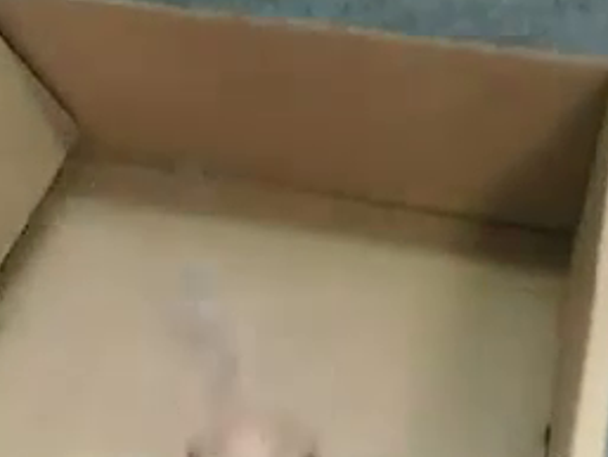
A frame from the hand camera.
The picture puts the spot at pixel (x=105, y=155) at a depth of 26.3 cm.
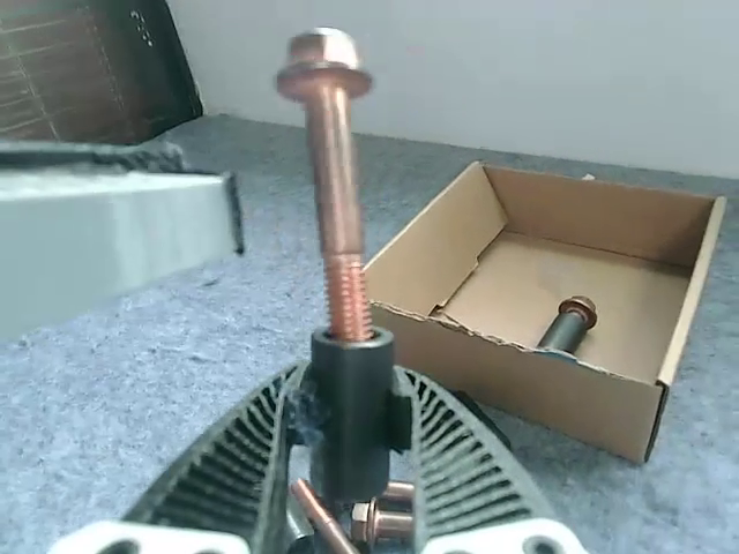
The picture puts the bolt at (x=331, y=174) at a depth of 10.5 cm.
